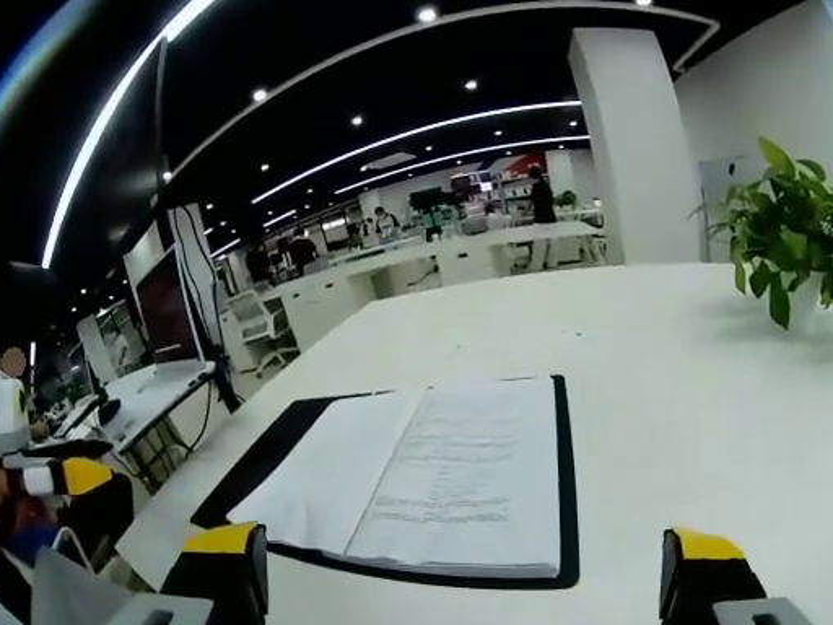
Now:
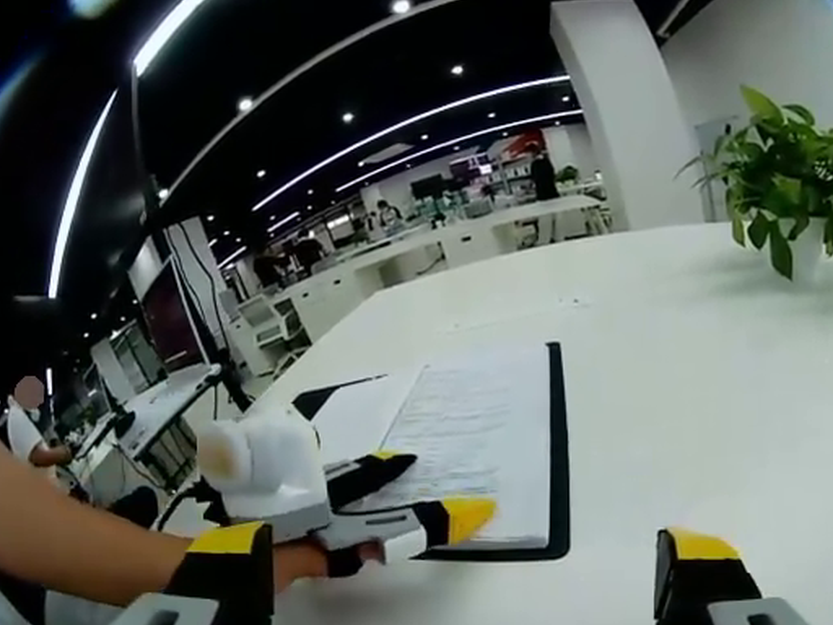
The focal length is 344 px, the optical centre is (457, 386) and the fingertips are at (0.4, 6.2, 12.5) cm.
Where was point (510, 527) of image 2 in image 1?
[521, 556]
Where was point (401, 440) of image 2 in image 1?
[407, 461]
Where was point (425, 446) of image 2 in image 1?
[433, 470]
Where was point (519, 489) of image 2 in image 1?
[529, 519]
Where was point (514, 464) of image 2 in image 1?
[524, 495]
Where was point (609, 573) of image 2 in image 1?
[613, 600]
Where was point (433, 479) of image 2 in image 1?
[442, 504]
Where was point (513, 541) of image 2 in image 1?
[523, 569]
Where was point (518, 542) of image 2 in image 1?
[528, 571]
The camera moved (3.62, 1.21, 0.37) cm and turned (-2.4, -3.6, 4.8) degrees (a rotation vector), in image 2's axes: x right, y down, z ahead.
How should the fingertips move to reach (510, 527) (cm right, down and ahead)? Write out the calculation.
Same point in image 1: (521, 556)
Lens distortion: too large to triangulate
Depth ~ 23.4 cm
Right of the camera ~ 3.9 cm
Down from the camera ~ 10.3 cm
From the fingertips = (right, down, depth) - fingertips = (3.9, 10.3, 23.4) - (0.4, 6.2, 12.5) = (3.5, 4.1, 10.9) cm
Between the fingers? no
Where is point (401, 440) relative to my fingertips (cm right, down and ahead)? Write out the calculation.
Same point in image 1: (407, 461)
Lens distortion: small
Corrected for the turn = (407, 461) rotated by (2.4, 3.6, -4.8) degrees = (435, 449)
Parallax in x = 435 - 401 = 34 px
Pixels from centre = 435 - 457 = -22 px
Depth = (focal length * move right - pixels from centre * move ahead) / parallax = (344 * 3.62 - (-22) * 0.37) / 34 = (1245.28 - (-8.14)) / 34 = 1253.42 / 34 = 36.9 cm
Right of the camera ~ -6.2 cm
Down from the camera ~ 5.9 cm
From the fingertips = (right, down, depth) - fingertips = (-6.2, 5.9, 36.9) - (0.4, 6.2, 12.5) = (-6.6, -0.3, 24.4) cm
Between the fingers? no
